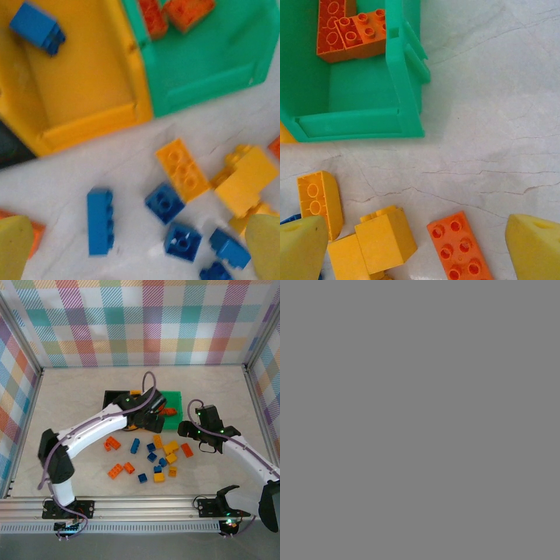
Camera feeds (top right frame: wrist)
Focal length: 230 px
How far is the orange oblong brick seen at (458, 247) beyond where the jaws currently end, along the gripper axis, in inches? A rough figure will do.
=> 2
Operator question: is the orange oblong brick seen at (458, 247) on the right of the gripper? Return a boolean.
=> True
